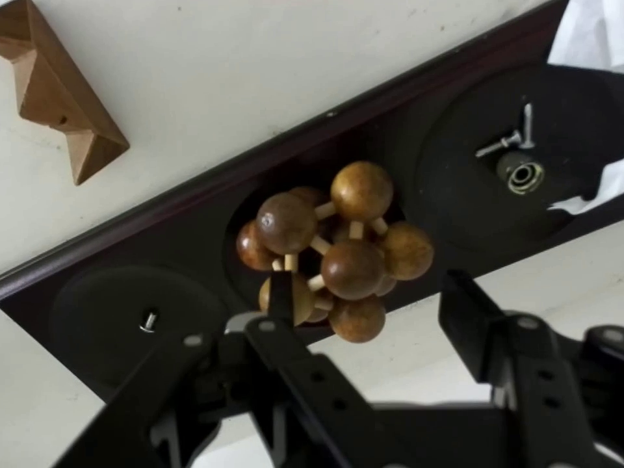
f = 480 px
### What distance separates the spot at pixel 476,64 from the camera? No need to be exact. Use a full sentence.
The spot at pixel 476,64 sits 189 mm from the camera.

### How far from the camera would you say the small silvery screw at 149,322 is? No need to be exact. Use a full sentence.
Seen from the camera, the small silvery screw at 149,322 lies at a depth of 236 mm.

### Say which is more distant from the camera: the short dark cylindrical fitting at 521,173 or the lighter ball at 304,299. Use a full sentence.
In this photo, of the short dark cylindrical fitting at 521,173 and the lighter ball at 304,299, the more distant one is the short dark cylindrical fitting.

### Depth estimate for the spot at pixel 112,304, please. No need to be exact. Use a full sentence.
The spot at pixel 112,304 is at a depth of 227 mm.

